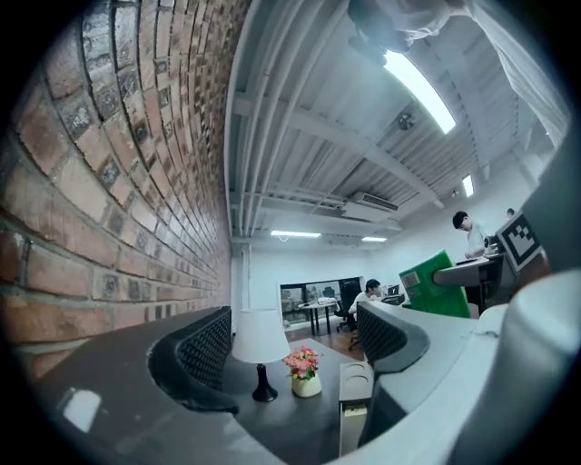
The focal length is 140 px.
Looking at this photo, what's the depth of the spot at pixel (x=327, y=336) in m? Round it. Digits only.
2.7
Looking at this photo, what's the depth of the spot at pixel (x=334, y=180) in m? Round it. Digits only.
2.3
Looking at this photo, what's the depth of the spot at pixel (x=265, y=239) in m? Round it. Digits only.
3.7
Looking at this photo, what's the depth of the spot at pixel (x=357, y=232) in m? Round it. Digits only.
4.2
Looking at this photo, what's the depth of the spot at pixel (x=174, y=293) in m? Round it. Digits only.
0.4
